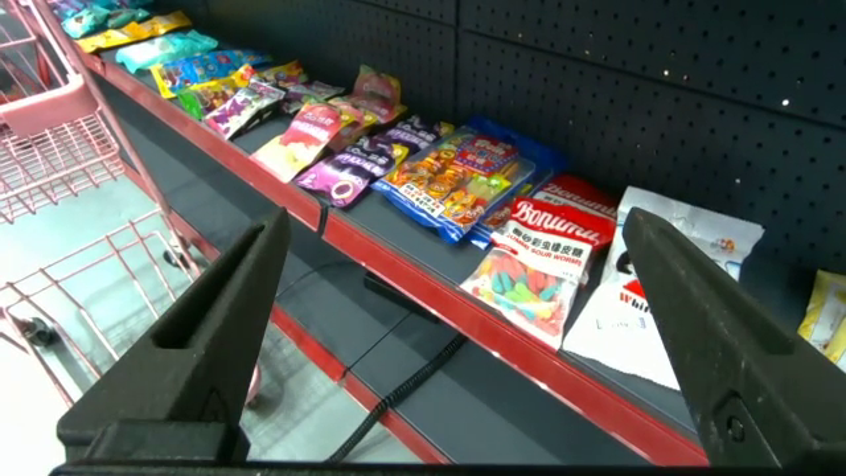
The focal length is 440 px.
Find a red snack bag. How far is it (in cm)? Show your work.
Location: (524, 279)
Endpoints: (497, 231), (578, 282)
Size in pixels = sqrt((578 - 497)^2 + (282 - 231)^2) = 96 px
Real size ≈ 11.1 cm
Depth = focal length * real size / size in pixels = 440 * 11.1 / 96 = 50.9 cm
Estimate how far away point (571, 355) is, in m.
0.432
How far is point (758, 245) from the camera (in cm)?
52.3
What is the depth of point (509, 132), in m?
0.659
